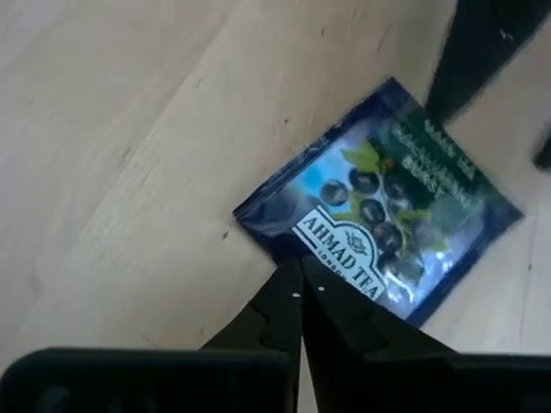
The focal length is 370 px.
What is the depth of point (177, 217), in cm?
10.8
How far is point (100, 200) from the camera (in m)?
0.104
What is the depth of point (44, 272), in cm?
9.5
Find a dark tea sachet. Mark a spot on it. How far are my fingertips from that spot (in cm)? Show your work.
Where the fingertips would meet: pixel (288, 275), depth ≈ 11.0 cm
Dark tea sachet: pixel (381, 202), depth ≈ 11.9 cm
Ahead = object depth − fingertip depth = 11.9 − 11.0 = 0.9 cm
Right of the fingertips ≈ 3.1 cm
Down from the fingertips ≈ -2.2 cm
Distance = √(ahead² + right² + down²) = √(0.9² + 3.1² + (-2.2)²) = 3.9 cm
